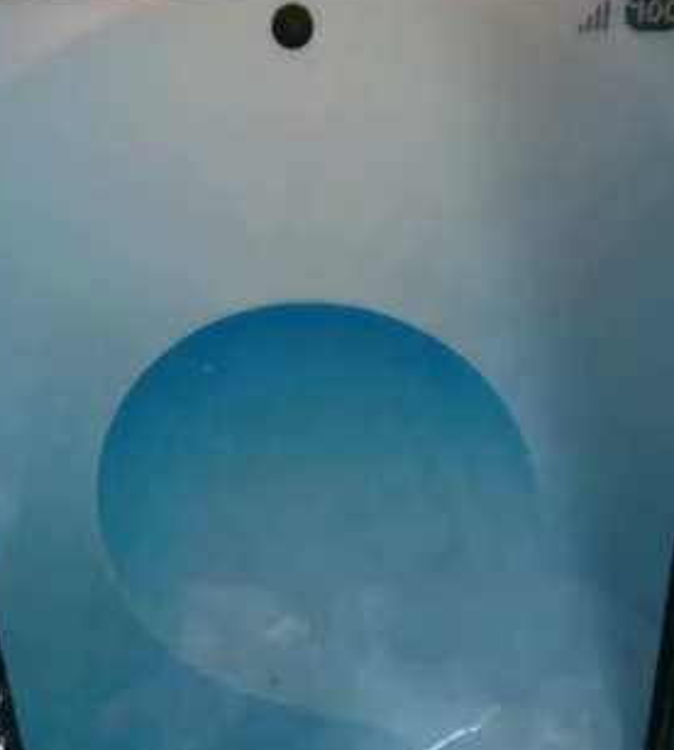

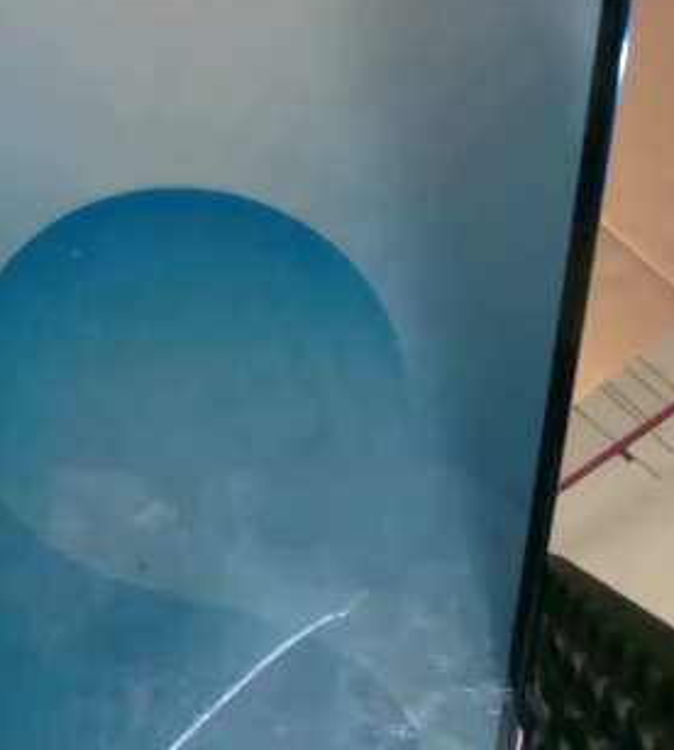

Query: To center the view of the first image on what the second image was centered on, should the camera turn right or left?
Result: right
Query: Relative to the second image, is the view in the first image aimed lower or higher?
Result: higher
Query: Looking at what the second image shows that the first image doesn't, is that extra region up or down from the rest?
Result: down
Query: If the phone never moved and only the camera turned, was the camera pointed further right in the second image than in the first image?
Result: yes
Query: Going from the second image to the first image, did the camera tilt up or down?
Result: up
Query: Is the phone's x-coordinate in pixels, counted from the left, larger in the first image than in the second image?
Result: yes
